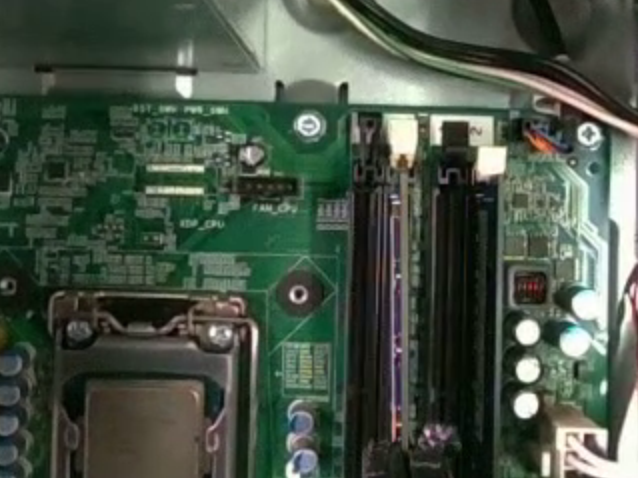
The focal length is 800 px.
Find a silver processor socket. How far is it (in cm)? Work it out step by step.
Position in the image: (145, 433)
Edges: (83, 447), (203, 447)
Apparent span = 203 − 83 = 120 px
Real span ≈ 3.0 cm
Distance from the camera = focal length × real span / apparent span = 800 × 3.0 / 120 = 20.0 cm
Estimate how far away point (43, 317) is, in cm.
20.4
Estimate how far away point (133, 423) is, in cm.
19.8
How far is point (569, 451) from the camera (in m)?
0.182
